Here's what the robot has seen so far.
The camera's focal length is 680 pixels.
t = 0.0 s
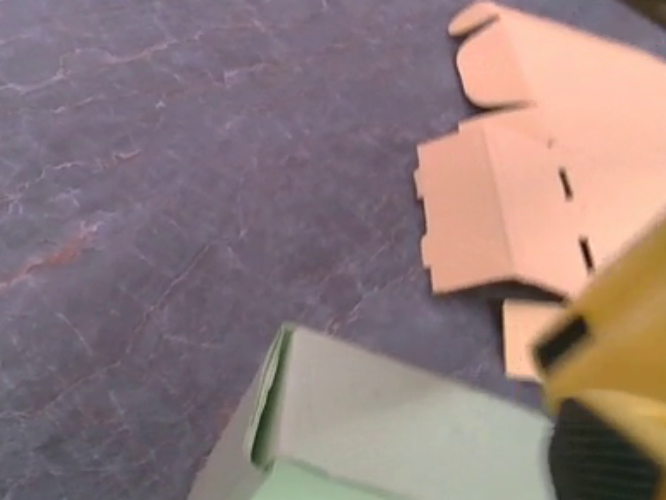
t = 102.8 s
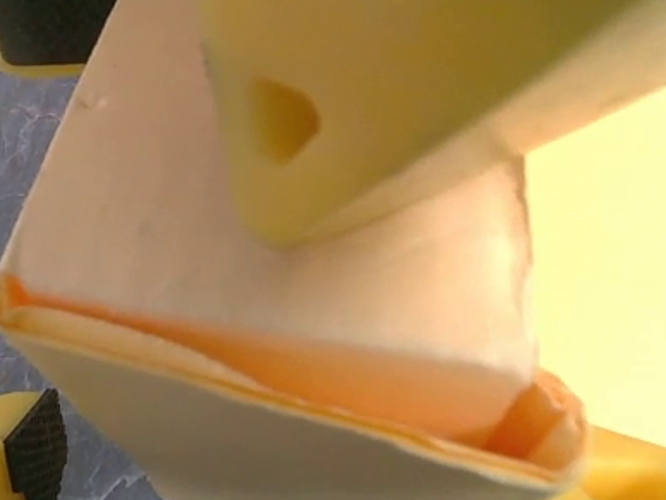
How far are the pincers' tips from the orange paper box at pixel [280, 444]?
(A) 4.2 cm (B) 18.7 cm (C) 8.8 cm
(A)
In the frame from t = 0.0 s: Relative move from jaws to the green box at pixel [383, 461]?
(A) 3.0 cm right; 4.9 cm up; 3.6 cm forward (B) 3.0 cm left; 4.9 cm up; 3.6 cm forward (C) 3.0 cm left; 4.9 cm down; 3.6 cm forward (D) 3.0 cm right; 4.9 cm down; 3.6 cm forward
(D)
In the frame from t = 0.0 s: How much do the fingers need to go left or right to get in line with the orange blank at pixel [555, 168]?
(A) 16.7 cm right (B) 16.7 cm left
(A)
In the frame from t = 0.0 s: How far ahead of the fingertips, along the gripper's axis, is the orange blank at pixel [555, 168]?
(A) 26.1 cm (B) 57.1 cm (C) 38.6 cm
(A)
